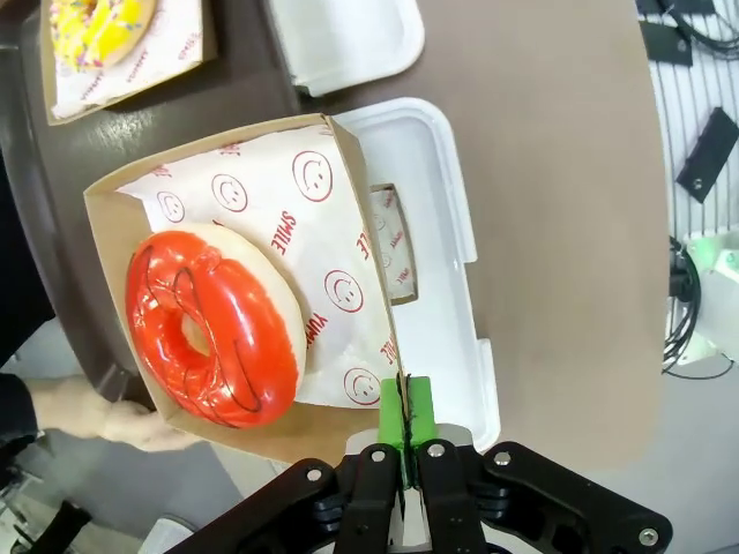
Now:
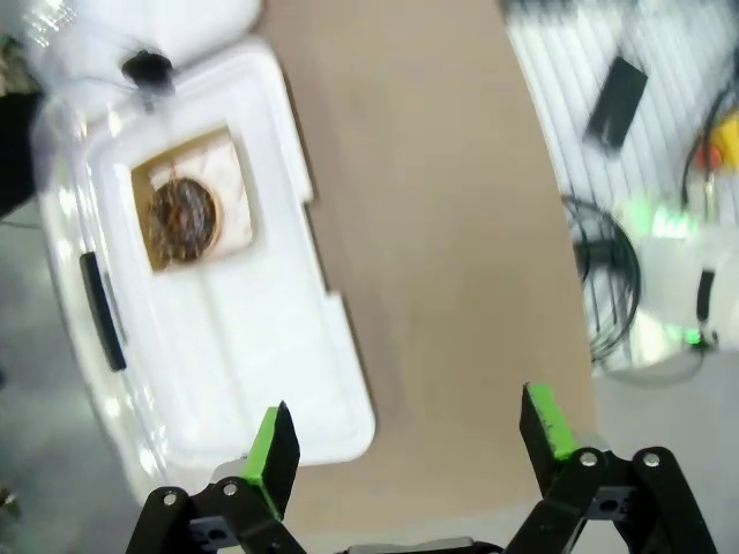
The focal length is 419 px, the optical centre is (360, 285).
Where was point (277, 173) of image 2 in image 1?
[439, 228]
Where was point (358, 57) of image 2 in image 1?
[525, 117]
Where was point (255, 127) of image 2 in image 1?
[421, 180]
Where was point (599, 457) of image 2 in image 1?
on the gripper
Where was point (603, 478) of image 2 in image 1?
on the gripper
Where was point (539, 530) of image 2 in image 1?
on the gripper
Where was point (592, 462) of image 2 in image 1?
on the gripper
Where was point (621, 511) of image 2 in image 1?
on the gripper
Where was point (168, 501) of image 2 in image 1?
on the gripper
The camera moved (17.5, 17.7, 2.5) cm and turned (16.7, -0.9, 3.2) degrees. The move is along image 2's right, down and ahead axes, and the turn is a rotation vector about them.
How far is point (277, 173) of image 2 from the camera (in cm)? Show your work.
Same point in image 1: (439, 228)
Lens distortion: small
Corrected for the turn = (439, 228) rotated by (-16.7, 0.9, -3.2) degrees = (446, 346)
Shift in y = 346 - 173 = 173 px
Pixels from centre = 346 - 285 = 61 px
Depth = (focal length * move down - pixels from centre * move ahead) / shift = (419 * 17.7 - 61 * 2.5) / 173 = (7416.3 - 152.5) / 173 = 7263.8 / 173 = 42.0 cm
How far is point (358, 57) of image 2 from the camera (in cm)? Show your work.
Same point in image 1: (525, 117)
Lens distortion: too large to triangulate
Depth by eye: about 40.0 cm
